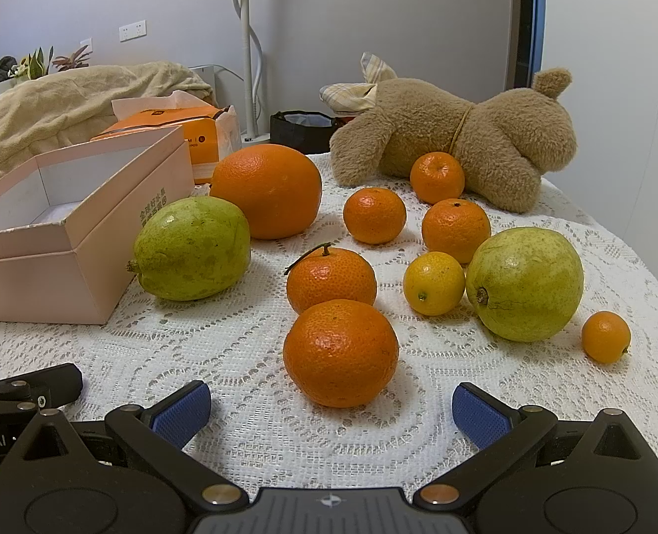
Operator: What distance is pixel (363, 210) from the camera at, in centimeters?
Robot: 23.7 centimeters.
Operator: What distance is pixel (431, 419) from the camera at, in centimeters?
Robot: 13.5 centimeters.
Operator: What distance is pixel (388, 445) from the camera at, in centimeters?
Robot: 12.6 centimeters.
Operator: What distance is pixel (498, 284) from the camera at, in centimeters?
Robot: 15.3 centimeters.
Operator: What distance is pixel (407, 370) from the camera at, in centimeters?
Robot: 15.8 centimeters.
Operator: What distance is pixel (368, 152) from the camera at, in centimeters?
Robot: 31.6 centimeters.
